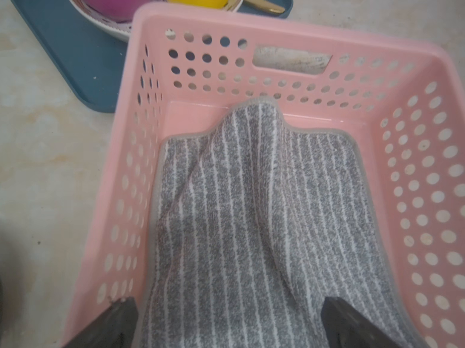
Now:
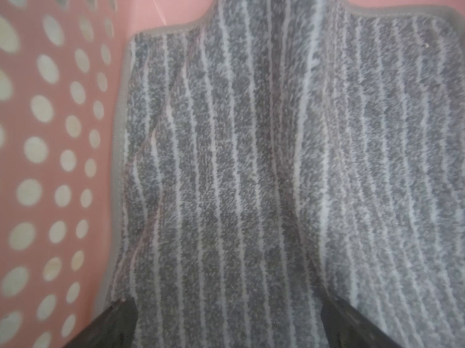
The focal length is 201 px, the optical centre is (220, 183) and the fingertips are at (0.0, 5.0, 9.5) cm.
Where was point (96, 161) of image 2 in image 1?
[143, 217]
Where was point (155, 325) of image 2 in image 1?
[179, 335]
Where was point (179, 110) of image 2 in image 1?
[197, 185]
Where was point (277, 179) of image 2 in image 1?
[259, 227]
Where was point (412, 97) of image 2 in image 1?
[332, 177]
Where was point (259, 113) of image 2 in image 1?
[245, 187]
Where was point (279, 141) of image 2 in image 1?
[258, 204]
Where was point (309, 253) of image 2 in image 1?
[281, 273]
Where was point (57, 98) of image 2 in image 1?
[130, 175]
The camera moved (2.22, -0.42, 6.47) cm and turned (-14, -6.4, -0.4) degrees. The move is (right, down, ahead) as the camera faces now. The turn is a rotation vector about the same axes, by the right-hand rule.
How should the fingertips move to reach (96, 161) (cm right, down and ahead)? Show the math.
Match in image 1: (143, 217)
Lens distortion: small
Corrected for the turn = (143, 217) rotated by (14, 6.4, 0.4) degrees = (168, 167)
Shift in x = 168 - 96 = 72 px
Pixels from centre = 168 - 220 = -52 px
Depth = (focal length · move right - pixels from centre · move ahead) / shift = (201 · 2.22 - (-52) · 6.47) / 72 = (446.22 - (-336.44)) / 72 = 782.66 / 72 = 10.9 cm
Right of the camera = (x - centre x) · depth / focal length = (96 - 220) · 10.9 / 201 = -6.7 cm
Down from the camera = (y - centre y) · depth / focal length = (161 - 183) · 10.9 / 201 = -1.2 cm
Offset = (right, down, depth) - fingertips = (-6.7, -1.2, 10.9) - (0.0, 5.0, 9.5) = (-6.7, -6.2, 1.4) cm
If I closed now, would that point be between the fingertips? no
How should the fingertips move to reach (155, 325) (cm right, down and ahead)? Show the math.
Match in image 1: (179, 335)
Lens distortion: small
Corrected for the turn = (179, 335) rotated by (14, 6.4, 0.4) degrees = (205, 267)
Shift in y = 267 - 325 = -58 px
Pixels from centre = 267 - 183 = 84 px
Depth = (focal length · move down - pixels from centre · move ahead) / shift = (201 · (-0.42) - 84 · 6.47) / (-58) = (-84.42 - 543.48) / (-58) = -627.9 / (-58) = 10.8 cm
Right of the camera ≈ -3.5 cm
Down from the camera ≈ 7.2 cm
Offset = (right, down, depth) - fingertips = (-3.5, 7.2, 10.8) - (0.0, 5.0, 9.5) = (-3.5, 2.2, 1.3) cm
If I closed now, would that point be between the fingertips? no
